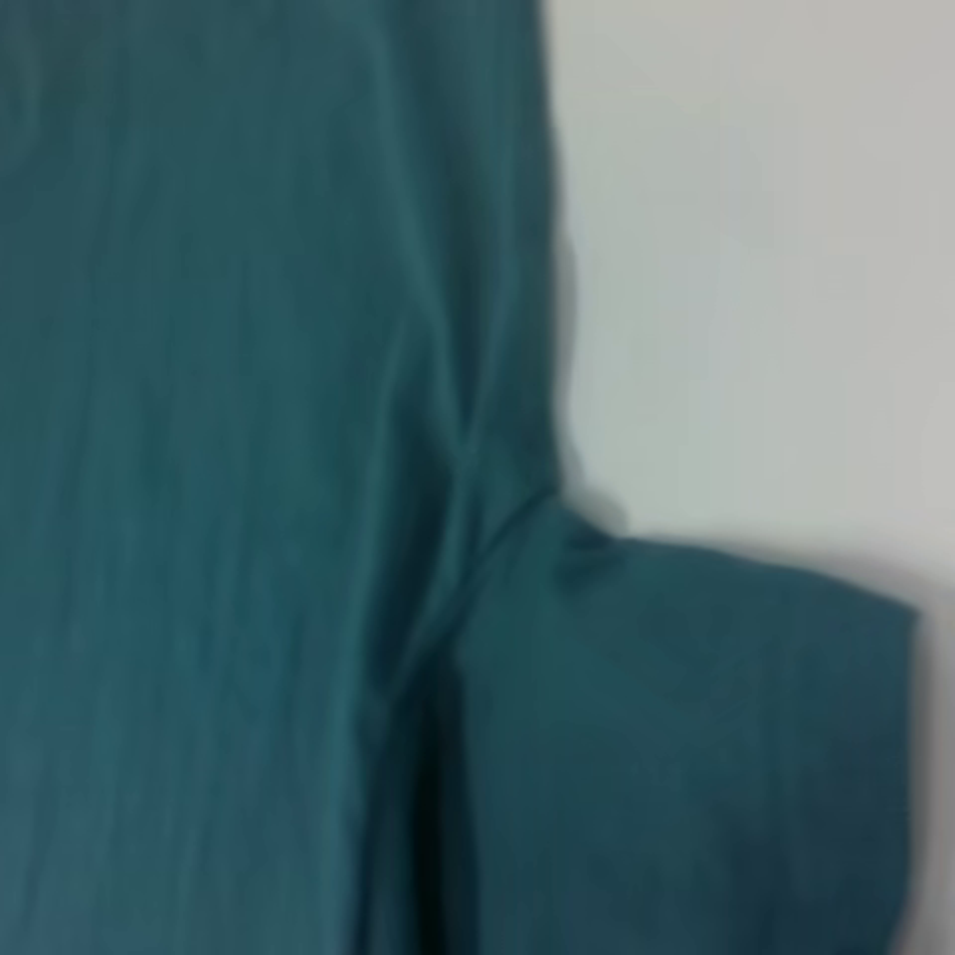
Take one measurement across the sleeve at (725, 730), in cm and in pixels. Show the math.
True size ≈ 8.9 cm
Endpoints: (450, 730), (908, 730)
Apparent size = 908 - 450 = 458 px
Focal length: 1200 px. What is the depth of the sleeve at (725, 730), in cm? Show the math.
Distance = focal length · true size / apparent size = 1200 · 8.9 / 458 = 23.3 cm
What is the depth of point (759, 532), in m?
0.233
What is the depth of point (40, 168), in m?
0.450
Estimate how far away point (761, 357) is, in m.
0.245
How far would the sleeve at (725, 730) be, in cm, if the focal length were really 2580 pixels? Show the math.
Distance = focal length · true size / apparent size = 2580 · 8.9 / 458 = 50.1 cm
